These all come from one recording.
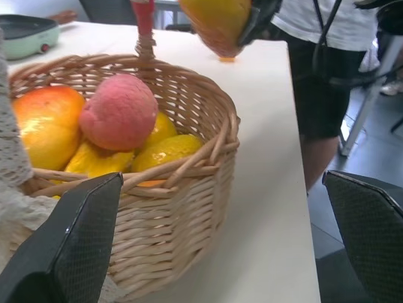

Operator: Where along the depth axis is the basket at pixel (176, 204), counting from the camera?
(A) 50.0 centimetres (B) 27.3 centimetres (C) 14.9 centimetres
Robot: C
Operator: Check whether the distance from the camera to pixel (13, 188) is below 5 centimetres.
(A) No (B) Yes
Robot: A
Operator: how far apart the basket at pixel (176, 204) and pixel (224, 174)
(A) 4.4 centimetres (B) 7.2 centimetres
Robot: A
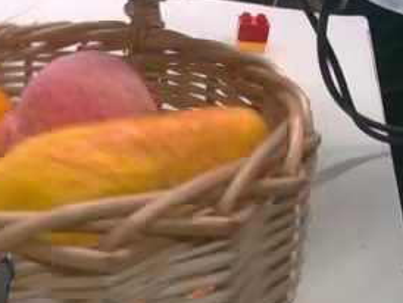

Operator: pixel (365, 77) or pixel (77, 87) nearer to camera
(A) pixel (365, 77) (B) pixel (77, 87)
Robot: B
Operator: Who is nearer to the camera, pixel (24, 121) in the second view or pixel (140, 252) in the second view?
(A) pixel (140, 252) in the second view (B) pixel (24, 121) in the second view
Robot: A
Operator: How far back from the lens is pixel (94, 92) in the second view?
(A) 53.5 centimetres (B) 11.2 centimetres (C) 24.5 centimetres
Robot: C
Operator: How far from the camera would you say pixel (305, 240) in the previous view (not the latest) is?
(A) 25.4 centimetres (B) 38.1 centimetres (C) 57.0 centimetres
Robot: A
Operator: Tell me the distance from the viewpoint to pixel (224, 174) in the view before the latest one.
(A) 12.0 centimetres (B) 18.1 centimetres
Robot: B
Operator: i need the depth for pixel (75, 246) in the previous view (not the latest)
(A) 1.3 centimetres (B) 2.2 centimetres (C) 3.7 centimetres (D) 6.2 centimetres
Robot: D
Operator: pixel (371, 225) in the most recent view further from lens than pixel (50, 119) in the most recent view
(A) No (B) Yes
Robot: B
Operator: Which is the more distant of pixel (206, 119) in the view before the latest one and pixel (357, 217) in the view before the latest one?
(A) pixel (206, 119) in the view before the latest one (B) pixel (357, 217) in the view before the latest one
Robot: A
